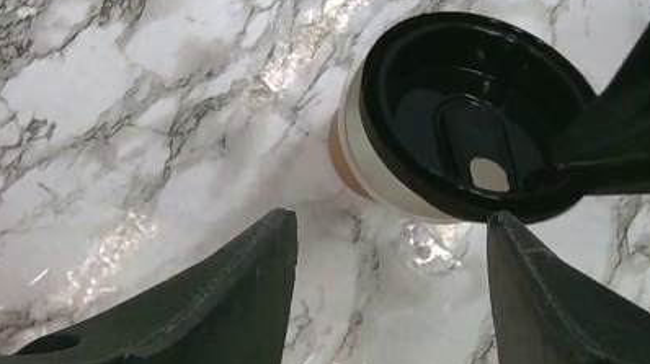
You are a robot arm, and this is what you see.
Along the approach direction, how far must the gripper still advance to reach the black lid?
approx. 8.8 centimetres
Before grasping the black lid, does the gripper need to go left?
no
